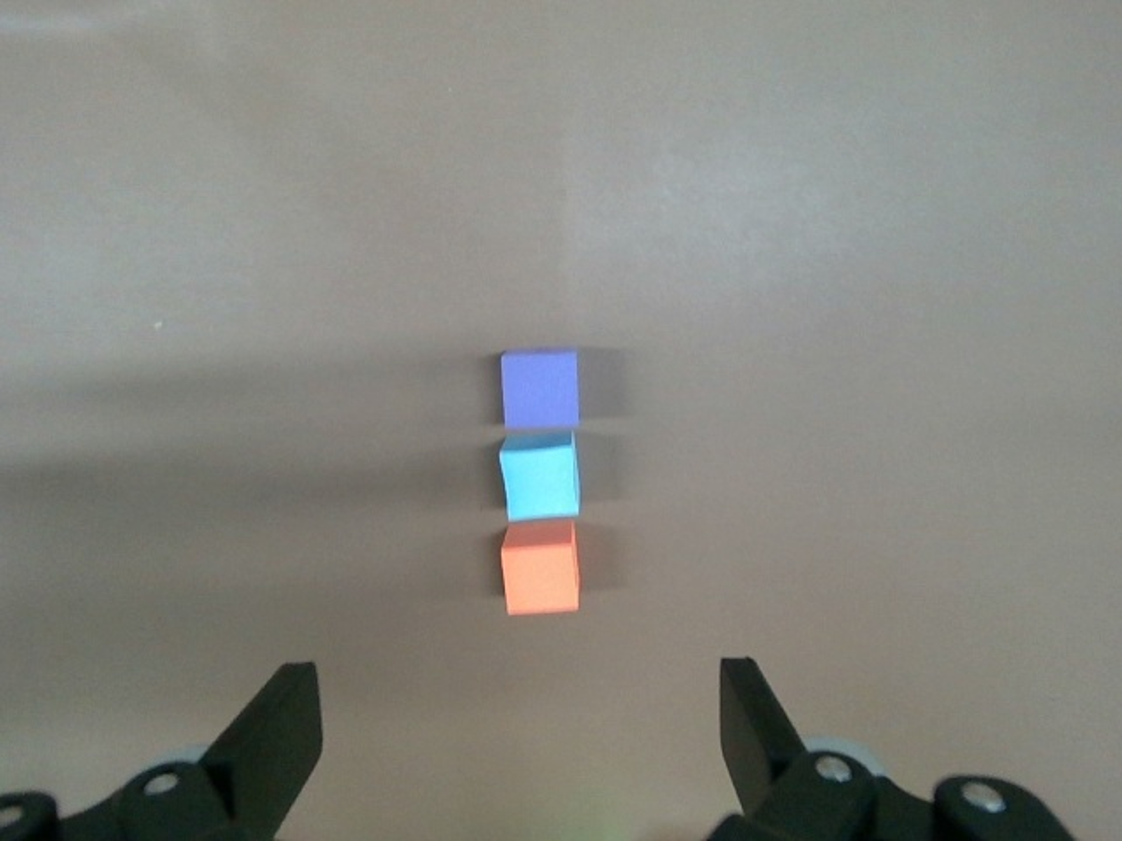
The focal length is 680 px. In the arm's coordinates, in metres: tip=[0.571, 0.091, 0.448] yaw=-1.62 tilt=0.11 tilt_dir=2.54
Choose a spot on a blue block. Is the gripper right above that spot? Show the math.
Blue block: pixel (539, 463)
Going straight down, the gripper lands at: (576, 393)
Offset right in the image ≈ -0.033 m
Offset up in the image ≈ -0.063 m
Image right, in the arm's axes = (cos(yaw), sin(yaw)) = (cos(-1.62), sin(-1.62)) = (-0.049, -0.999)
Image up, in the arm's axes = (-sin(yaw), cos(yaw)) = (0.999, -0.049)
Move = offset right × image right + offset up × image up = -0.033 × (-0.049, -0.999) + (-0.063) × (0.999, -0.049) = (-0.061, 0.036) m
Target = tip + move = (0.571, 0.091) + (-0.061, 0.036) = (0.510, 0.127) m
Length of the move = √((-0.061)² + 0.036²) = 0.071 m
Lined up (within 0.02 m)? 0.071 ≥ 0.02, so no
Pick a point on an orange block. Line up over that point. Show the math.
Orange block: pixel (539, 547)
Going straight down, the gripper lands at: (576, 393)
Offset right in the image ≈ -0.033 m
Offset up in the image ≈ -0.137 m
Image right, in the arm's axes = (cos(yaw), sin(yaw)) = (cos(-1.62), sin(-1.62)) = (-0.049, -0.999)
Image up, in the arm's axes = (-sin(yaw), cos(yaw)) = (0.999, -0.049)
Move = offset right × image right + offset up × image up = -0.033 × (-0.049, -0.999) + (-0.137) × (0.999, -0.049) = (-0.135, 0.040) m
Target = tip + move = (0.571, 0.091) + (-0.135, 0.040) = (0.436, 0.131) m
Length of the move = √((-0.135)² + 0.040²) = 0.141 m
Lined up before the move (within 0.02 m)? 0.141 ≥ 0.02, so no
